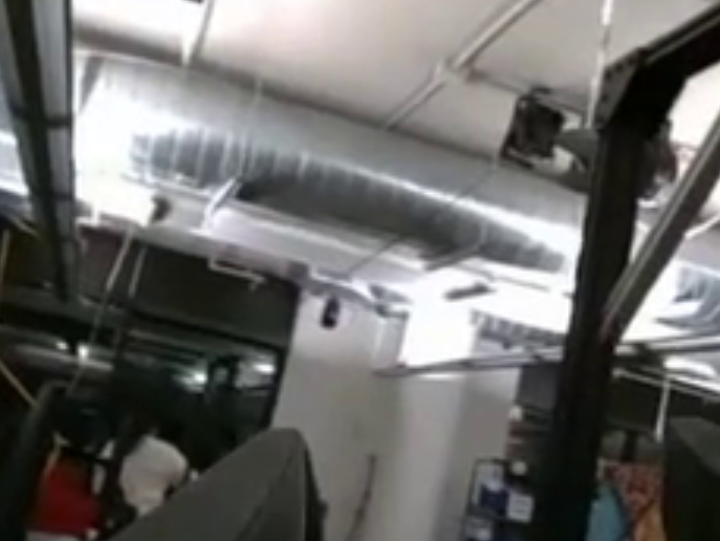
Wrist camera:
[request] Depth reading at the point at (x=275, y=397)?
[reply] approx. 592cm
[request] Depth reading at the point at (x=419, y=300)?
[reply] approx. 610cm
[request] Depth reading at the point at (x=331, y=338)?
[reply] approx. 609cm
